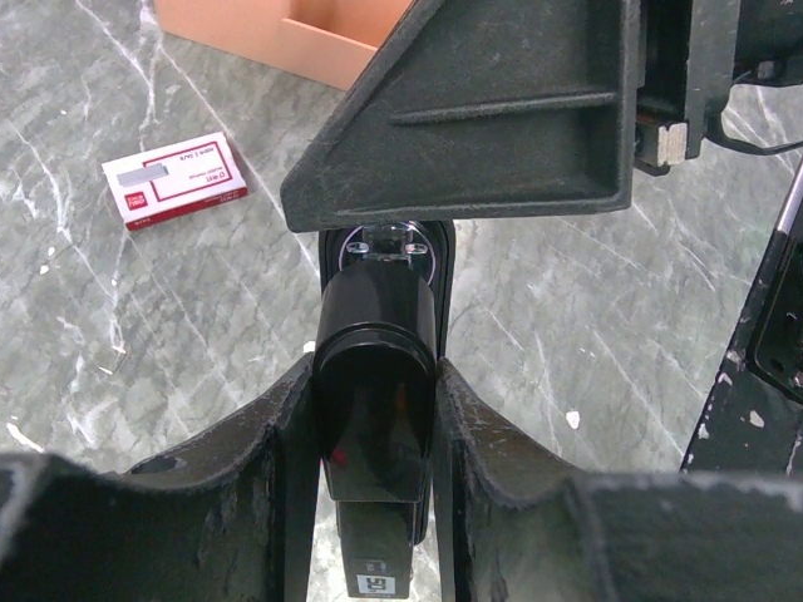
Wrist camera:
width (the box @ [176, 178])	1.6 in
